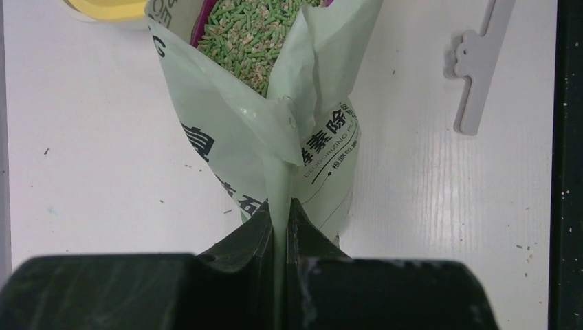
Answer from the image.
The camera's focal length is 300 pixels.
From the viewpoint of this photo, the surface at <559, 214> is 29.4 cm away.
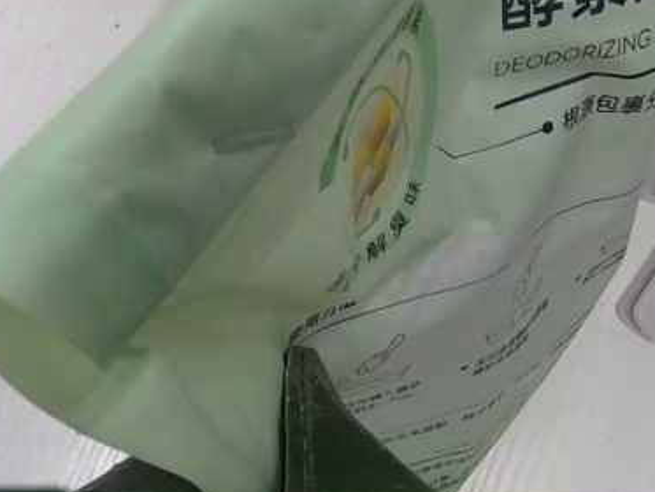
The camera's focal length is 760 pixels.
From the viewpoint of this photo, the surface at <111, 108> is 7.9 cm away.
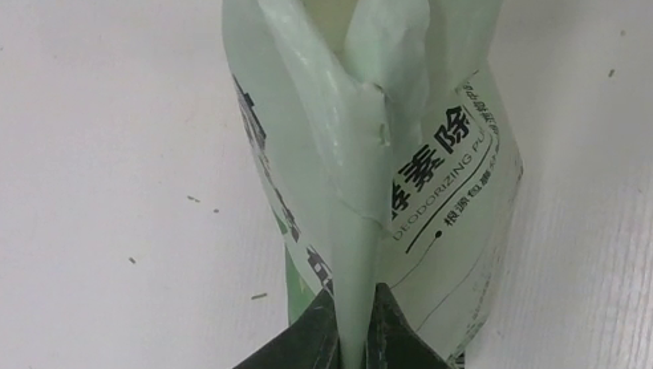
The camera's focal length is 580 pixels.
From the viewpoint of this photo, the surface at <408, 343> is 9.6 cm away.
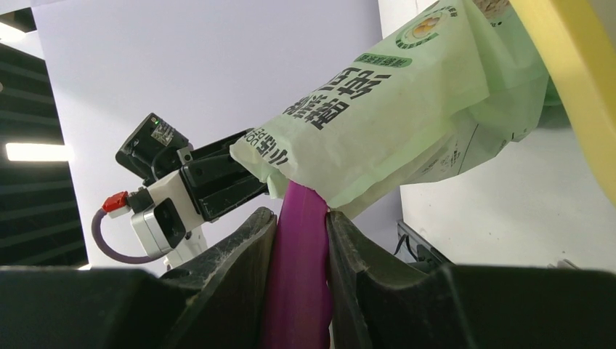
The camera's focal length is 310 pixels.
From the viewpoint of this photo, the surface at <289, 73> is 85.2 cm away.
